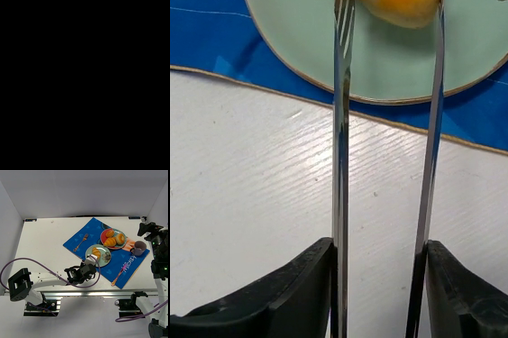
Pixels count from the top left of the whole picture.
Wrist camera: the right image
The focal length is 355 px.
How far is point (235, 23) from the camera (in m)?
0.239
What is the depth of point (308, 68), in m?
0.222
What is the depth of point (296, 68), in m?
0.220
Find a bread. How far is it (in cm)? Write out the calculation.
Position in the image: (399, 2)
Opposite edges: (367, 8), (436, 8)
Size in the image = 436 - 367 = 69 px
Real size ≈ 4.0 cm
Depth = focal length × real size / size in the image = 355 × 4.0 / 69 = 20.6 cm
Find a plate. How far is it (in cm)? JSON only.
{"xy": [382, 78], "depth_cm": 22.6}
